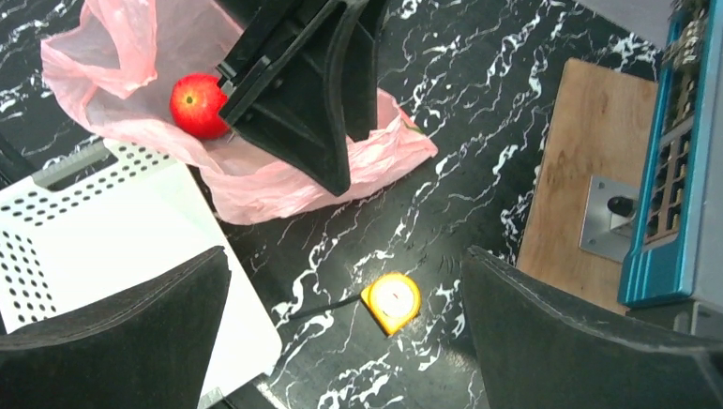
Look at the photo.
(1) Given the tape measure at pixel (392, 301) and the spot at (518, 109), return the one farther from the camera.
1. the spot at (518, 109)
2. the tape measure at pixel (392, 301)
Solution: 1
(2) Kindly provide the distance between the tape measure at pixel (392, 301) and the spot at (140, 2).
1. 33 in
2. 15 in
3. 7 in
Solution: 2
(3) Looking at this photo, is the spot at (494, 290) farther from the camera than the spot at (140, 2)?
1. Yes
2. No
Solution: 2
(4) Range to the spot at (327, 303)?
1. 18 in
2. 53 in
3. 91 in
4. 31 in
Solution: 1
